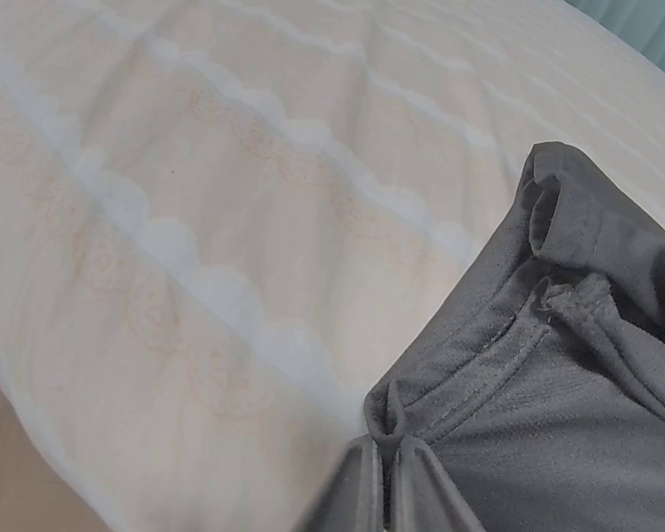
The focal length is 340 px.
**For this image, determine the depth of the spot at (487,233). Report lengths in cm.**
The z-distance from the camera to the spot at (487,233) is 14.0 centimetres.

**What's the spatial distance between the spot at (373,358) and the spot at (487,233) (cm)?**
distance from the spot at (373,358) to the spot at (487,233) is roughly 7.9 centimetres

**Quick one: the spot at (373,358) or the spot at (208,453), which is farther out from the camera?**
Between the spot at (208,453) and the spot at (373,358), the more distant from the lens is the spot at (373,358).

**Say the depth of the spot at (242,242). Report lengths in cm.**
Measured from the camera, the spot at (242,242) is 11.6 centimetres away.

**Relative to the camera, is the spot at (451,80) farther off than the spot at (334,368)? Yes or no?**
yes

